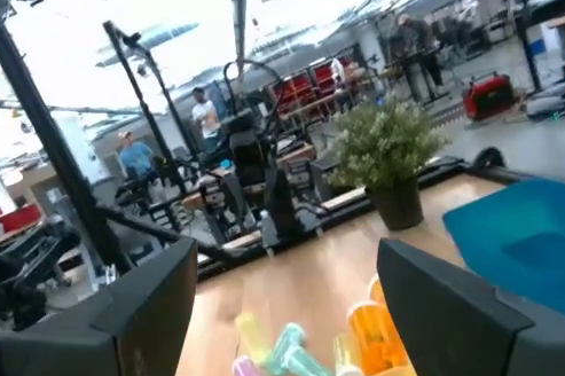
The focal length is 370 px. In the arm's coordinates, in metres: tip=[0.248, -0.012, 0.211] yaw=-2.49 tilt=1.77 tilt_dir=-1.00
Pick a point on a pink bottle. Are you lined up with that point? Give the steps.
Pink bottle: pixel (246, 373)
Going straight down, the gripper lands: below the image
Gap right in the image ≈ -0.116 m
Gap up in the image ≈ 0.258 m
Image right, in the arm's axes = (cos(yaw), sin(yaw)) = (cos(-2.49), sin(-2.49)) = (-0.795, -0.606)
Image up, in the arm's axes = (-sin(yaw), cos(yaw)) = (0.606, -0.795)
Move = gap right · image right + gap up · image up = -0.116 · (-0.795, -0.606) + 0.258 · (0.606, -0.795) = (0.249, -0.135) m
Goal = tip + move = (0.248, -0.012) + (0.249, -0.135) = (0.497, -0.147) m
Length of the move = √(0.249² + (-0.135)²) = 0.283 m
Lined up (within 0.02 m)? 0.283 ≥ 0.02, so no
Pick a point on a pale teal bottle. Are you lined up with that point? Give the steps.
Pale teal bottle: pixel (290, 338)
Going straight down, the gripper lands: below the image
Gap right in the image ≈ -0.062 m
Gap up in the image ≈ 0.289 m
Image right, in the arm's axes = (cos(yaw), sin(yaw)) = (cos(-2.49), sin(-2.49)) = (-0.795, -0.606)
Image up, in the arm's axes = (-sin(yaw), cos(yaw)) = (0.606, -0.795)
Move = gap right · image right + gap up · image up = -0.062 · (-0.795, -0.606) + 0.289 · (0.606, -0.795) = (0.224, -0.192) m
Goal = tip + move = (0.248, -0.012) + (0.224, -0.192) = (0.472, -0.204) m
Length of the move = √(0.224² + (-0.192)²) = 0.295 m
Lined up (within 0.02 m)? 0.295 ≥ 0.02, so no
